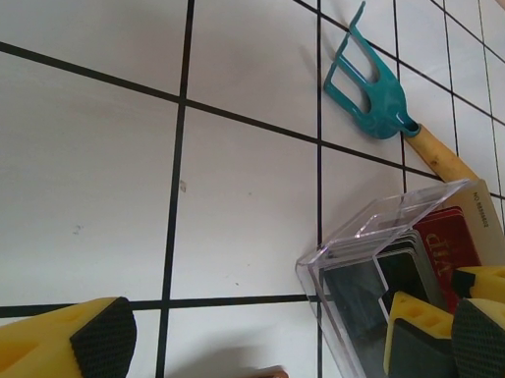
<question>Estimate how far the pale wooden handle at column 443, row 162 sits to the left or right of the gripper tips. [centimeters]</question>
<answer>Right: 13.2 cm.</answer>
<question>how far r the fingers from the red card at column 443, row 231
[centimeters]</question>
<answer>17.2 cm.</answer>
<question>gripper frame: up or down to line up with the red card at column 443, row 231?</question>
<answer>Down.</answer>
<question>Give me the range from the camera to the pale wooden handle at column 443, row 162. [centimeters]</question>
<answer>33.5 cm.</answer>
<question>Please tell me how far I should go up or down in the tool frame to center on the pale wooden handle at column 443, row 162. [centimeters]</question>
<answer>Down: 6.7 cm.</answer>
